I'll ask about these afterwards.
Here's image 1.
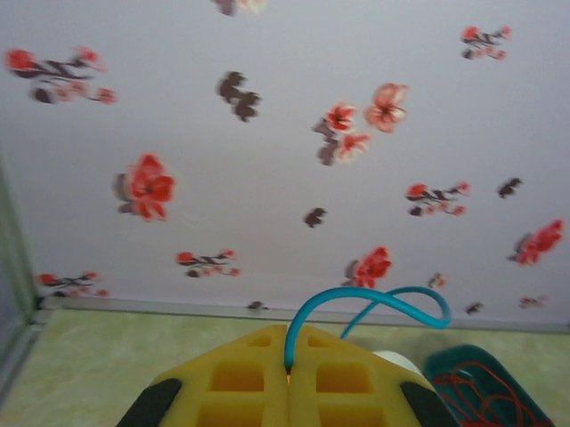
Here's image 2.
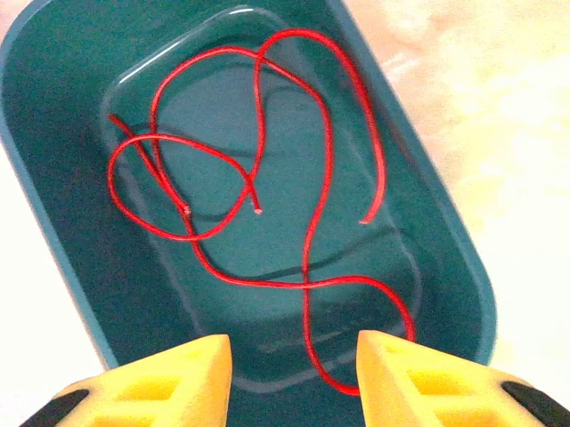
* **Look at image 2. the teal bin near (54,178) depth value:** 6.8 in
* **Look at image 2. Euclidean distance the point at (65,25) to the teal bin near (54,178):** 3.0 in
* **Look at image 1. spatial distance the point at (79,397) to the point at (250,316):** 11.7 in
